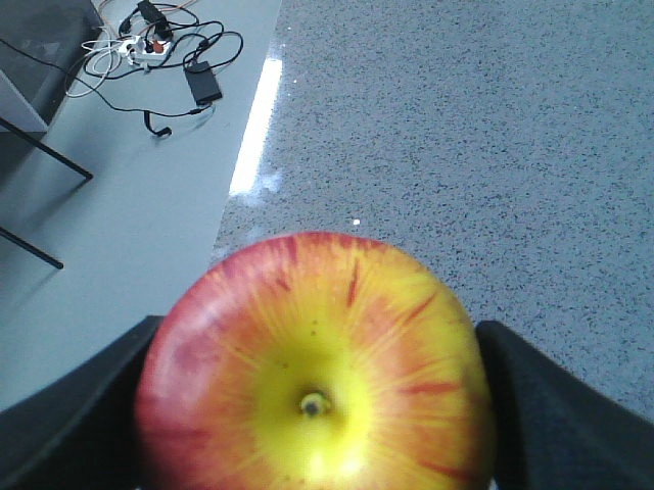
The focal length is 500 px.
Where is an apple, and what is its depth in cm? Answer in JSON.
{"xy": [317, 364], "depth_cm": 9.3}
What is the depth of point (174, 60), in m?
2.03
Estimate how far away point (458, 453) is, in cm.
8.5
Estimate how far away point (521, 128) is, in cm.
48.4
